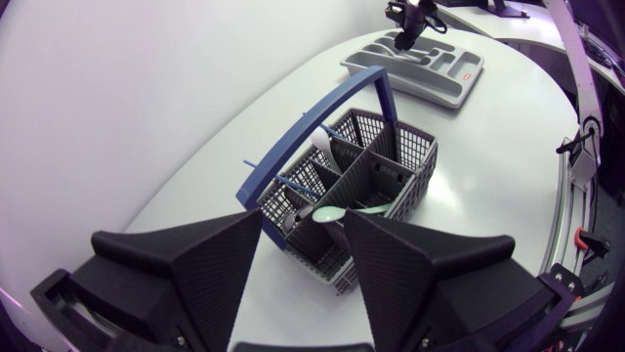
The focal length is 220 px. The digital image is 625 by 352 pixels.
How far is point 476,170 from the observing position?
0.301 m

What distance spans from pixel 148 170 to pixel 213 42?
45.8cm

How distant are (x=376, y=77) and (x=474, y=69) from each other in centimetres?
49.2

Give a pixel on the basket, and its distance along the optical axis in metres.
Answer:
(392,167), 0.273 metres

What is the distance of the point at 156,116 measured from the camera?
557mm

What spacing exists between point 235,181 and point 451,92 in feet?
1.857

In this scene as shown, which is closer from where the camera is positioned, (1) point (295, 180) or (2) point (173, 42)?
(1) point (295, 180)

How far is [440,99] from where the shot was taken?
39.5 cm

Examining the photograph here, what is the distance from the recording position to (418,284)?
0.043 m

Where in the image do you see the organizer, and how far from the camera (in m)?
(459, 83), 0.399 m

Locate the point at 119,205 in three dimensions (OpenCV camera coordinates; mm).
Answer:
(-622, 157, 546)

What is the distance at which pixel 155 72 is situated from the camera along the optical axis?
503mm

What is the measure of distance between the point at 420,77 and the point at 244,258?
0.578 m

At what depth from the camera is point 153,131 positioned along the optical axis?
567 mm

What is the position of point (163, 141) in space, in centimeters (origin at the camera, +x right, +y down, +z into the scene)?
(-44.2, -5.8, 59.9)

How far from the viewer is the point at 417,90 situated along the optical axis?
436 mm

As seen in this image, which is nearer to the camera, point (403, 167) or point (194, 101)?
point (403, 167)

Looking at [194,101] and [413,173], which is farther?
[194,101]

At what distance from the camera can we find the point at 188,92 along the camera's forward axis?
1.968ft
